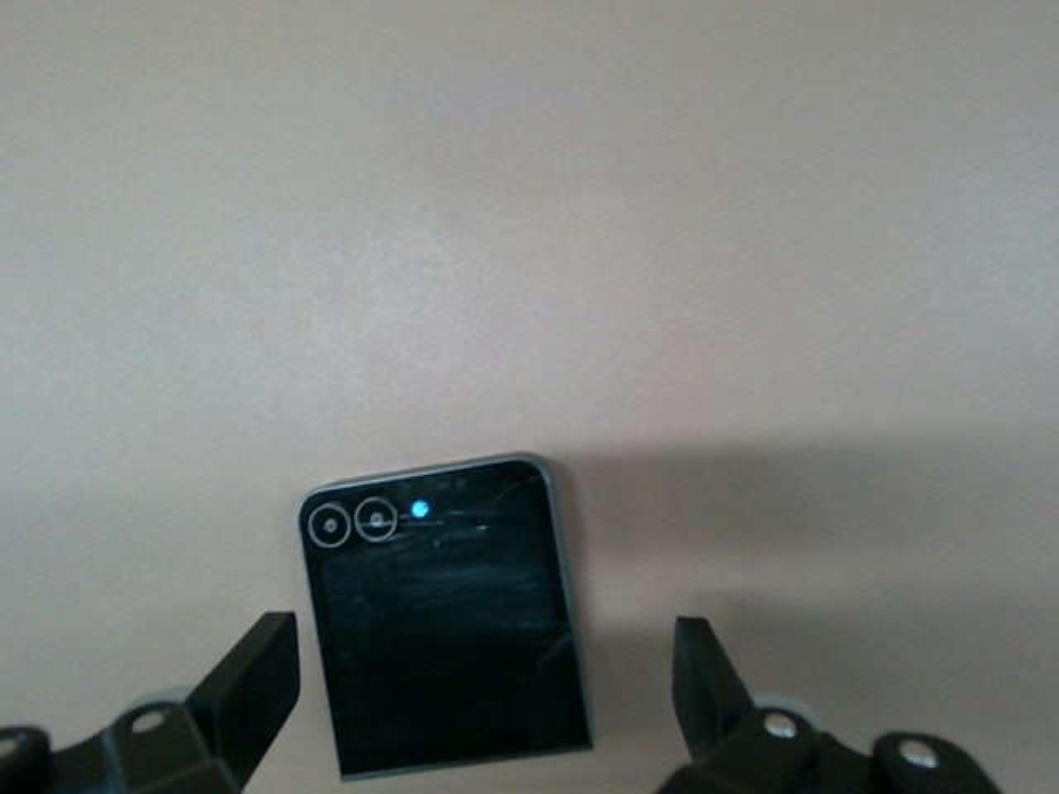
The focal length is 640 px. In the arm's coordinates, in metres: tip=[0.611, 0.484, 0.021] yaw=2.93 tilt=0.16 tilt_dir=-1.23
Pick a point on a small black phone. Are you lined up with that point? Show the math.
Small black phone: pixel (445, 616)
Going straight down, the gripper lands at: (498, 615)
Error right in the picture ≈ -0.014 m
Error up in the picture ≈ -0.001 m
Picture right, in the arm's axes = (cos(yaw), sin(yaw)) = (cos(2.93), sin(2.93)) = (-0.978, 0.210)
Picture up, in the arm's axes = (-sin(yaw), cos(yaw)) = (-0.210, -0.978)
Move = error right × picture right + error up × picture up = -0.014 × (-0.978, 0.210) + (-0.001) × (-0.210, -0.978) = (0.014, -0.002) m
Goal = tip + move = (0.611, 0.484) + (0.014, -0.002) = (0.625, 0.482) m
Length of the move = √(0.014² + (-0.002)²) = 0.014 m
Lined up (within 0.02 m)? 0.014 < 0.02, so yes
